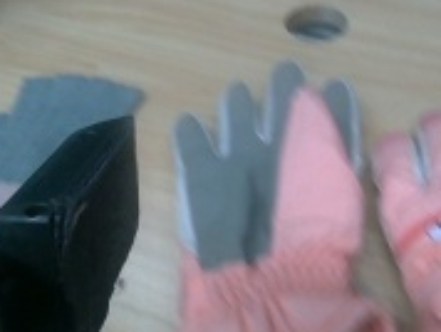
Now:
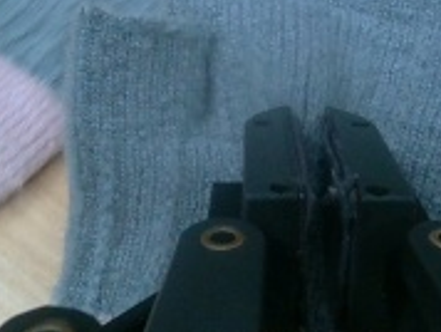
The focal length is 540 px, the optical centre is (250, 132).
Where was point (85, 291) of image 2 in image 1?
out of view
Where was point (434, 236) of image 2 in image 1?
on the gripper
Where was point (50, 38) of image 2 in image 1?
out of view
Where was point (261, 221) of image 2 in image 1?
on the gripper
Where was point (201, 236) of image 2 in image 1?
on the gripper
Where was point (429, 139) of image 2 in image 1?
out of view
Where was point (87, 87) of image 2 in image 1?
out of view
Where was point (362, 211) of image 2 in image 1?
on the gripper
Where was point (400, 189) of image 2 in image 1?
on the gripper
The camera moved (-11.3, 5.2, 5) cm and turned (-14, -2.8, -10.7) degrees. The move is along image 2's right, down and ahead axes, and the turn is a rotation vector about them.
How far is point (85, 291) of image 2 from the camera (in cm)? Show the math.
In image 1: out of view, so can't triangulate
Depth ≈ 13.6 cm
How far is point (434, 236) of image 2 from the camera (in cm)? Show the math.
In image 1: it moves with the camera, so can't triangulate
Depth ≈ 7.1 cm
